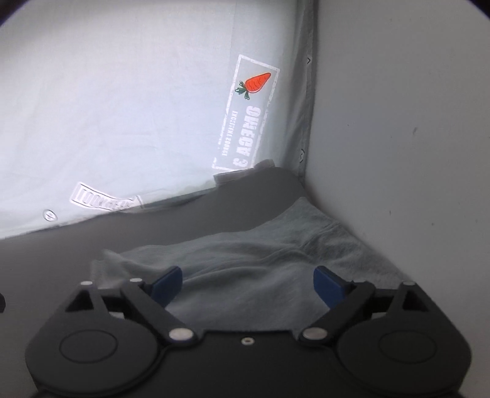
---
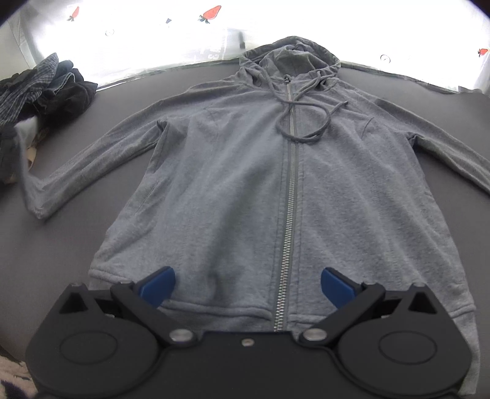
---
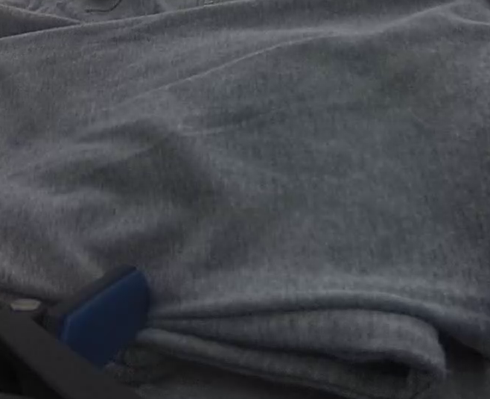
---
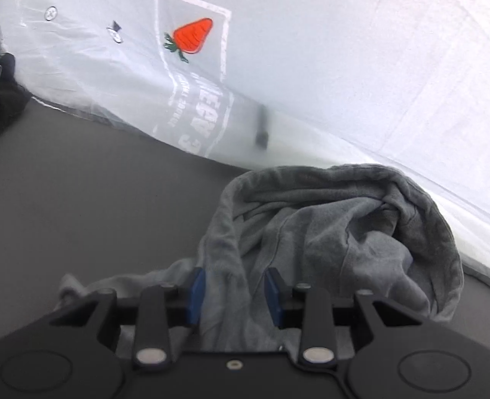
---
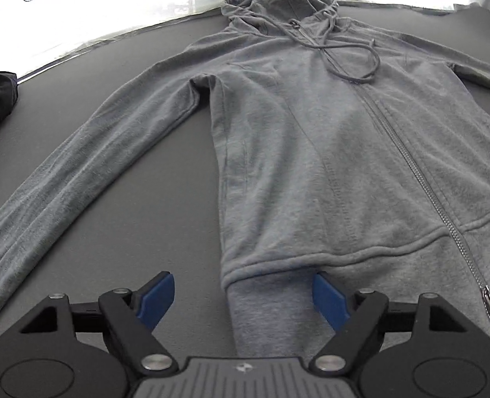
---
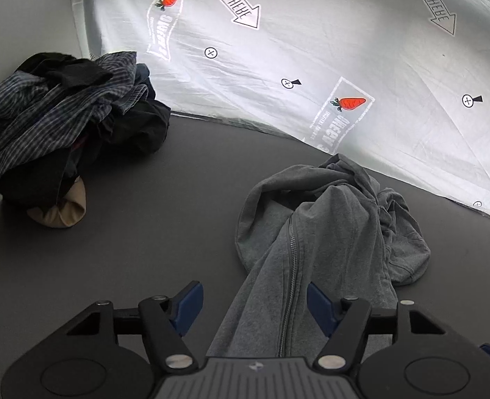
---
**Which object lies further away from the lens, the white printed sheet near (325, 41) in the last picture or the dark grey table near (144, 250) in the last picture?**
The white printed sheet sits farther back.

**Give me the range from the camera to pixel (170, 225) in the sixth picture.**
About 38.9 cm from the camera.

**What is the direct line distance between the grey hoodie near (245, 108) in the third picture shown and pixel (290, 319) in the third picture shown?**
The distance is about 8.7 cm.

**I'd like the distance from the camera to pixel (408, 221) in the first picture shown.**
Maybe 22.4 cm.

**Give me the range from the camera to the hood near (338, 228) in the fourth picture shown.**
That's 21.6 cm.

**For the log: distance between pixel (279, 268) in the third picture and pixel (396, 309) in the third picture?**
About 3.2 cm.

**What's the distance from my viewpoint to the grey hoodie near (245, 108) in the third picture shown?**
18.6 cm or so.

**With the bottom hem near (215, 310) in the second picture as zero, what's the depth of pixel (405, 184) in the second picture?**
About 6.4 cm further away.

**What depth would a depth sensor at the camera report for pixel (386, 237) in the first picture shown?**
Pixel (386, 237) in the first picture shown sits about 26.3 cm away.

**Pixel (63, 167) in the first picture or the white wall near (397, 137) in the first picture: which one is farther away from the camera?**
The farther one is pixel (63, 167) in the first picture.

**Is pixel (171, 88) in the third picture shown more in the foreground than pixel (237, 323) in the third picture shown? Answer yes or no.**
no

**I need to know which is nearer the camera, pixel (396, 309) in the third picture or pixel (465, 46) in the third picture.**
The closer one is pixel (396, 309) in the third picture.

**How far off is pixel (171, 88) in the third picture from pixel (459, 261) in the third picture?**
Estimated: 11.8 cm.

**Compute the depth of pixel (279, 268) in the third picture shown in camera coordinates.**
Maybe 13.8 cm.

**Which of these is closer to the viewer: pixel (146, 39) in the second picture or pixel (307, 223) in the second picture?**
Pixel (307, 223) in the second picture, it seems.

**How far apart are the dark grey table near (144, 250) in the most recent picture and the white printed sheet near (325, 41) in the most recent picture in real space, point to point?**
Close to 48.8 cm.

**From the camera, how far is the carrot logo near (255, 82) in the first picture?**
The depth is 35.0 cm.

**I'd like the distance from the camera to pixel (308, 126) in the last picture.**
It's roughly 58.0 cm from the lens.

